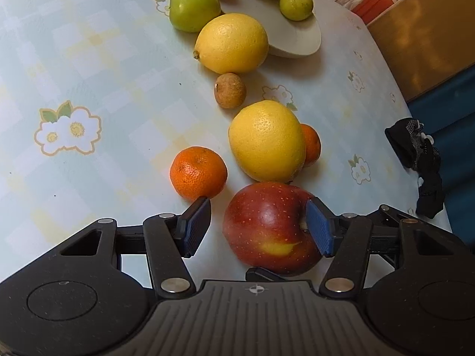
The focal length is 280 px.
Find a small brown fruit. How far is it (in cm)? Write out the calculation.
Location: (230, 89)
Edge pixels: (230, 73), (230, 108)
Apparent size = 108 - 73 = 35 px
True size ≈ 2.8 cm
Depth = focal length × true size / apparent size = 280 × 2.8 / 35 = 22.4 cm
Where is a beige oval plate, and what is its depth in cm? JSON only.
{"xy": [291, 38], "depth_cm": 34.9}
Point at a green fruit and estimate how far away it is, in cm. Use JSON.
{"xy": [193, 3], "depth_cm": 21.2}
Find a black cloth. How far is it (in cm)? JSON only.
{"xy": [415, 151], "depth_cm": 42.0}
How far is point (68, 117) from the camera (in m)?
0.150
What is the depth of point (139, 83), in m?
0.193
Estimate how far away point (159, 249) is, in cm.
7.6
